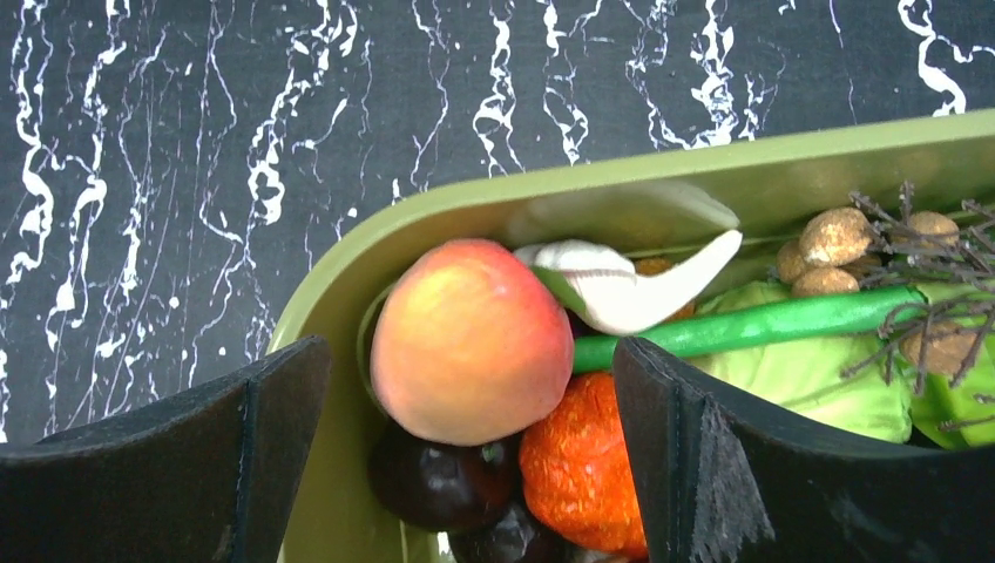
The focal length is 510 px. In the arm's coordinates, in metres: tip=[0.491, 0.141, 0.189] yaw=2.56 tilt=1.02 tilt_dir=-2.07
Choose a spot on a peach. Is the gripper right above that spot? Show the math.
Peach: at (471, 357)
Where the gripper would land: (473, 345)
Error right in the image ≈ -0.001 m
Error up in the image ≈ -0.003 m
Image right, in the arm's axes = (cos(yaw), sin(yaw)) = (cos(2.56), sin(2.56)) = (-0.836, 0.549)
Image up, in the arm's axes = (-sin(yaw), cos(yaw)) = (-0.549, -0.836)
Move = error right × image right + error up × image up = -0.001 × (-0.836, 0.549) + (-0.003) × (-0.549, -0.836) = (0.002, 0.002) m
Target = tip + move = (0.491, 0.141) + (0.002, 0.002) = (0.493, 0.143) m
Length of the move = √(0.002² + 0.002²) = 0.003 m
Lined up (within 0.02 m)? 0.003 < 0.02, so yes
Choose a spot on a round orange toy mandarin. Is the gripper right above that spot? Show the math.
Round orange toy mandarin: at (579, 483)
Where the gripper would land: (473, 345)
Error right in the image ≈ 0.033 m
Error up in the image ≈ -0.052 m
Image right, in the arm's axes = (cos(yaw), sin(yaw)) = (cos(2.56), sin(2.56)) = (-0.836, 0.549)
Image up, in the arm's axes = (-sin(yaw), cos(yaw)) = (-0.549, -0.836)
Move = error right × image right + error up × image up = 0.033 × (-0.836, 0.549) + (-0.052) × (-0.549, -0.836) = (0.001, 0.062) m
Target = tip + move = (0.491, 0.141) + (0.001, 0.062) = (0.492, 0.203) m
Length of the move = √(0.001² + 0.062²) = 0.062 m
Lined up (within 0.02 m)? 0.062 ≥ 0.02, so no
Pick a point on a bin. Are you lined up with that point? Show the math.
Bin: at (648, 204)
Where the gripper would land: (473, 345)
Error right in the image ≈ 0.058 m
Error up in the image ≈ 0.049 m
Image right, in the arm's axes = (cos(yaw), sin(yaw)) = (cos(2.56), sin(2.56)) = (-0.836, 0.549)
Image up, in the arm's axes = (-sin(yaw), cos(yaw)) = (-0.549, -0.836)
Move = error right × image right + error up × image up = 0.058 × (-0.836, 0.549) + 0.049 × (-0.549, -0.836) = (-0.075, -0.009) m
Target = tip + move = (0.491, 0.141) + (-0.075, -0.009) = (0.416, 0.132) m
Length of the move = √((-0.075)² + (-0.009)²) = 0.076 m
Lined up (within 0.02 m)? 0.076 ≥ 0.02, so no
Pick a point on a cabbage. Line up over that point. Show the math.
Cabbage: at (789, 372)
Where the gripper would land: (473, 345)
Error right in the image ≈ 0.119 m
Error up in the image ≈ -0.010 m
Image right, in the arm's axes = (cos(yaw), sin(yaw)) = (cos(2.56), sin(2.56)) = (-0.836, 0.549)
Image up, in the arm's axes = (-sin(yaw), cos(yaw)) = (-0.549, -0.836)
Move = error right × image right + error up × image up = 0.119 × (-0.836, 0.549) + (-0.010) × (-0.549, -0.836) = (-0.094, 0.074) m
Target = tip + move = (0.491, 0.141) + (-0.094, 0.074) = (0.397, 0.215) m
Length of the move = √((-0.094)² + 0.074²) = 0.120 m
Lined up before the move (within 0.02 m)? 0.120 ≥ 0.02, so no
